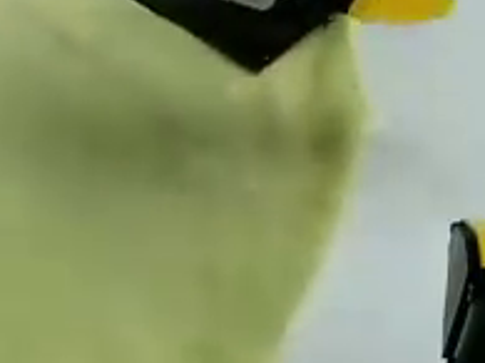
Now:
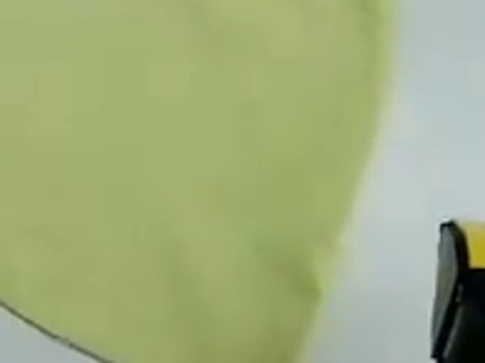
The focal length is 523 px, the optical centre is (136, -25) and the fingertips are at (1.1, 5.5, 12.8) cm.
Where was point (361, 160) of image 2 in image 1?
[305, 284]
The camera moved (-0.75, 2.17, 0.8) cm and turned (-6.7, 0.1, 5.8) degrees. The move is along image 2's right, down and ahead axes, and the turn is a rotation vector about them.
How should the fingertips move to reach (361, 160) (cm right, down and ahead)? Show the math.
Match in image 1: (305, 284)
Lens distortion: too large to triangulate
Depth by eye ≈ 15.3 cm
Right of the camera ≈ 7.4 cm
Down from the camera ≈ 6.1 cm
From the fingertips = (right, down, depth) - fingertips = (7.4, 6.1, 15.3) - (1.1, 5.5, 12.8) = (6.3, 0.6, 2.5) cm
Is that point where the fingertips would close? no
